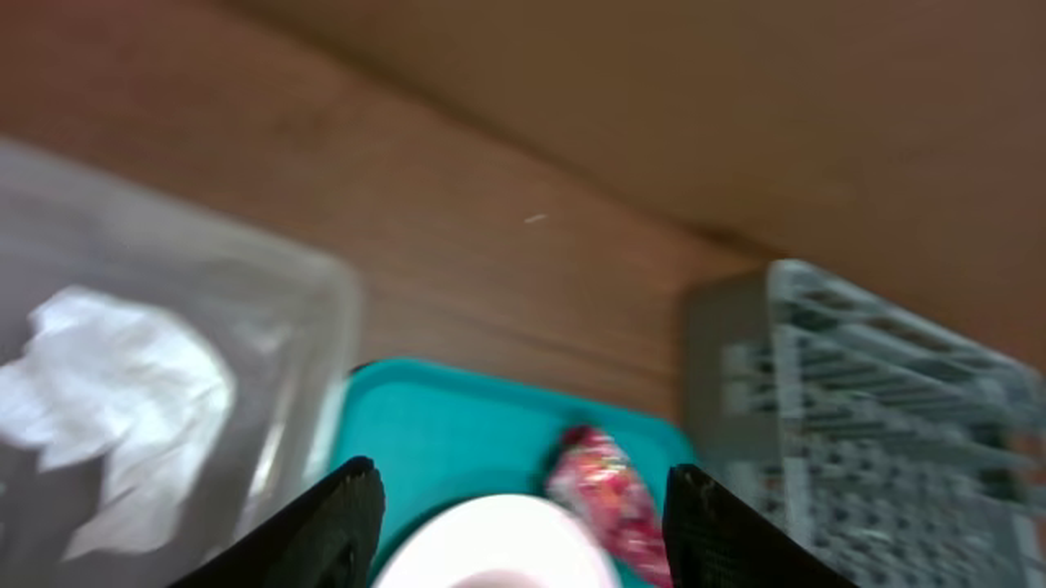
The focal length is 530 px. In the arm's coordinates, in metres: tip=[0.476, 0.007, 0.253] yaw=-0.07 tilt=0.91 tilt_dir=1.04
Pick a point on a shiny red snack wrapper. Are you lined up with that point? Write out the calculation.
Shiny red snack wrapper: pixel (594, 484)
Spot straight below the gripper: (298, 475)
Error right in the picture ≈ 0.194 m
Error up in the picture ≈ -0.002 m
Picture right, in the arm's axes = (cos(yaw), sin(yaw)) = (cos(-0.07), sin(-0.07)) = (0.998, -0.070)
Picture up, in the arm's axes = (-sin(yaw), cos(yaw)) = (0.070, 0.998)
Move = error right × picture right + error up × picture up = 0.194 × (0.998, -0.070) + (-0.002) × (0.070, 0.998) = (0.193, -0.016) m
Target = tip + move = (0.476, 0.007) + (0.193, -0.016) = (0.669, -0.009) m
Length of the move = √(0.193² + (-0.016)²) = 0.194 m
Lined up (within 0.02 m)? 0.194 ≥ 0.02, so no
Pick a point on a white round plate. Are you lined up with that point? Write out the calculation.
White round plate: pixel (507, 541)
Spot straight below the gripper: (298, 475)
Error right in the picture ≈ 0.133 m
Error up in the picture ≈ -0.039 m
Picture right, in the arm's axes = (cos(yaw), sin(yaw)) = (cos(-0.07), sin(-0.07)) = (0.998, -0.070)
Picture up, in the arm's axes = (-sin(yaw), cos(yaw)) = (0.070, 0.998)
Move = error right × picture right + error up × picture up = 0.133 × (0.998, -0.070) + (-0.039) × (0.070, 0.998) = (0.130, -0.048) m
Target = tip + move = (0.476, 0.007) + (0.130, -0.048) = (0.606, -0.041) m
Length of the move = √(0.130² + (-0.048)²) = 0.139 m
Lined up (within 0.02 m)? 0.139 ≥ 0.02, so no
